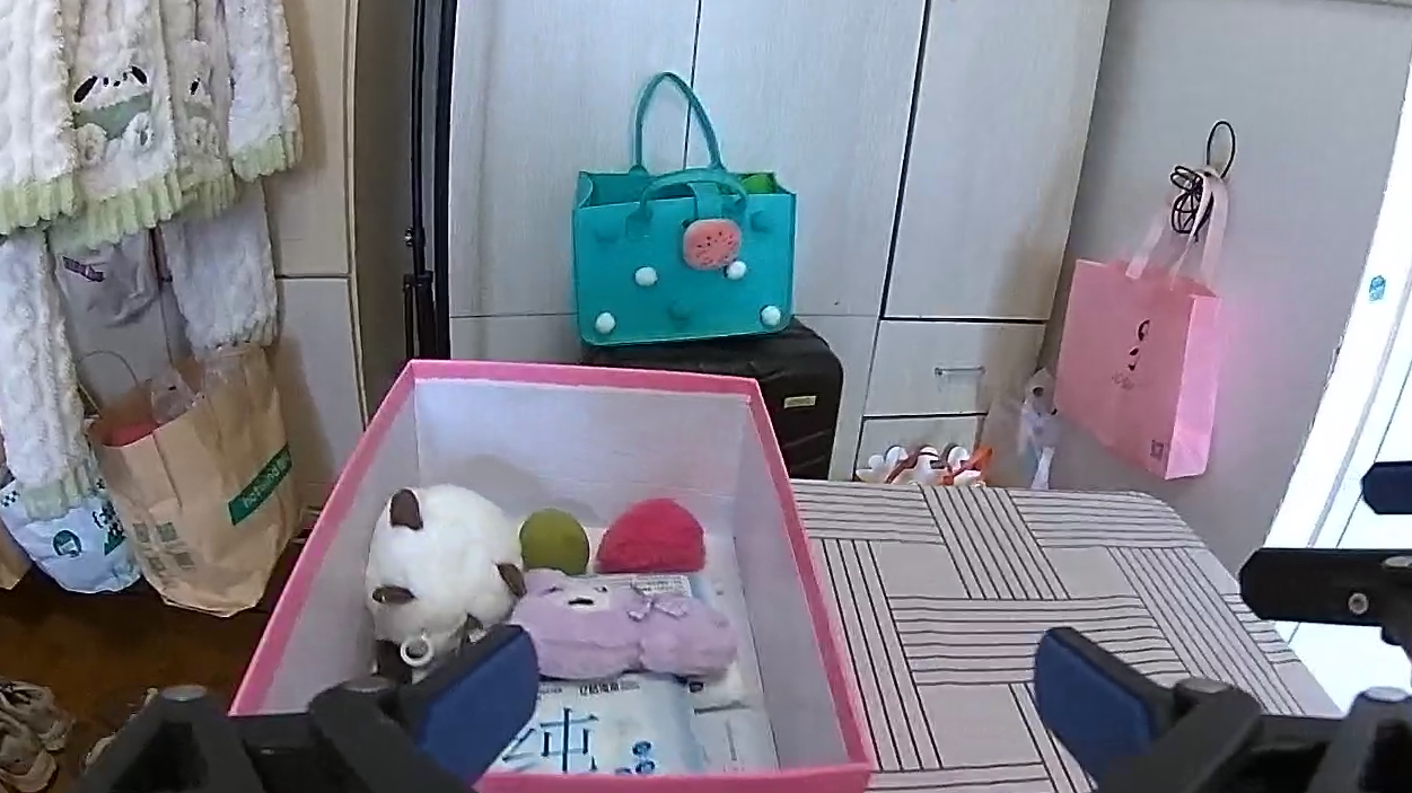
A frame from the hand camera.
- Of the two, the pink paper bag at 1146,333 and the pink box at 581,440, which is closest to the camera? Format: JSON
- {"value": "pink box"}
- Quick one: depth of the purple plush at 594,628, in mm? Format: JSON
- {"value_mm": 342}
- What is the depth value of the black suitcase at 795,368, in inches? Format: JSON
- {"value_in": 45.3}
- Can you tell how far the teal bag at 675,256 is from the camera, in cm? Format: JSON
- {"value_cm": 105.7}
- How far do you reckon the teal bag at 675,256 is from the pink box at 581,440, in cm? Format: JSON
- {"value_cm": 62.1}
